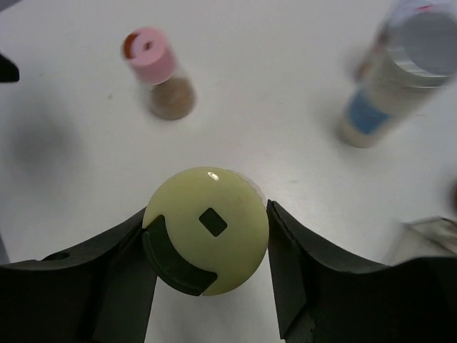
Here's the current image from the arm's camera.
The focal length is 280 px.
the jar located at (x=167, y=89) measured width - 46 millimeters.
the jar located at (x=167, y=89) size along longest axis - 112 millimeters.
